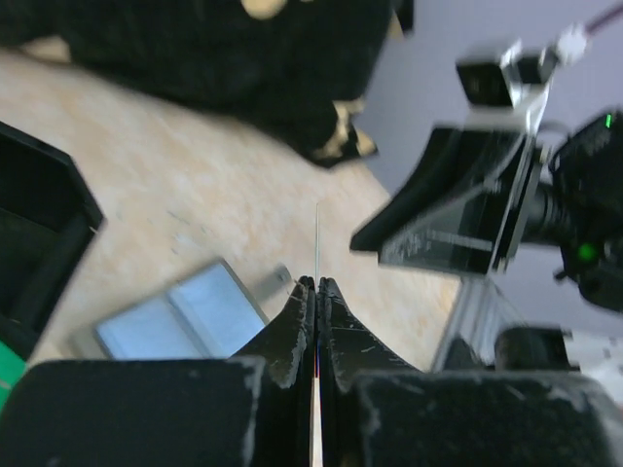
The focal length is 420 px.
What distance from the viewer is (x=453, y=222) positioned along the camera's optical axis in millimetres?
267

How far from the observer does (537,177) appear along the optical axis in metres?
0.28

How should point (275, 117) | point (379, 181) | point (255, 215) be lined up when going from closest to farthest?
1. point (255, 215)
2. point (275, 117)
3. point (379, 181)

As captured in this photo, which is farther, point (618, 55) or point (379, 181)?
point (379, 181)

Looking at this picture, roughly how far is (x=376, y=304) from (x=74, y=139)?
1.244ft

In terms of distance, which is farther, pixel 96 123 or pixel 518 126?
pixel 96 123

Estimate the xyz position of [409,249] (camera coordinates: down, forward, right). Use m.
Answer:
(0.010, 0.257, 0.060)

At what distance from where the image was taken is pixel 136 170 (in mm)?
412

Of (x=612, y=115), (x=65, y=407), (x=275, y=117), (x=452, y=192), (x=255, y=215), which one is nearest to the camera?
(x=65, y=407)

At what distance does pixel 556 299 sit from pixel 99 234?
738 millimetres

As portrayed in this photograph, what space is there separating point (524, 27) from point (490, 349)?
476 millimetres

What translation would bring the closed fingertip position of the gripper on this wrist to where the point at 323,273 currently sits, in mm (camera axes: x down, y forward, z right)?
(29, 356, 13)

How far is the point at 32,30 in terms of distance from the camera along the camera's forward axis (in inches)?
13.91

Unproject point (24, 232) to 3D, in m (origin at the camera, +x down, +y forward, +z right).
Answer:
(-0.001, 0.314, -0.214)

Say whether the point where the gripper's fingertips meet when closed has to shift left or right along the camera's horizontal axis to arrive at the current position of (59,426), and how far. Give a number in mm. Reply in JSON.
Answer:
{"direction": "left", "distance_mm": 20}

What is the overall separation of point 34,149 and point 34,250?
0.08 meters

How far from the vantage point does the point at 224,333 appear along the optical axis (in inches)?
14.49

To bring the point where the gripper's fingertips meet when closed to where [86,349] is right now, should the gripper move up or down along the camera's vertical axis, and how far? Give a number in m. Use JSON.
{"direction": "down", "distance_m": 0.064}

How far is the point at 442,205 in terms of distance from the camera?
0.26 metres

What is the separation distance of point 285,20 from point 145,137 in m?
0.19

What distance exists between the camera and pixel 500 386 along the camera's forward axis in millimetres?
32

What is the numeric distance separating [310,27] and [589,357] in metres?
0.45

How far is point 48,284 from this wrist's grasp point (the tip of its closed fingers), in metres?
0.21

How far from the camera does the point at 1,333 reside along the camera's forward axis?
0.753 feet

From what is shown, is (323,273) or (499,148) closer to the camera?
(499,148)

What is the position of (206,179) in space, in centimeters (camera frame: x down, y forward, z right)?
(-5.9, 46.4, -11.5)

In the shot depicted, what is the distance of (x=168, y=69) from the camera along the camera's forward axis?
43.0 centimetres
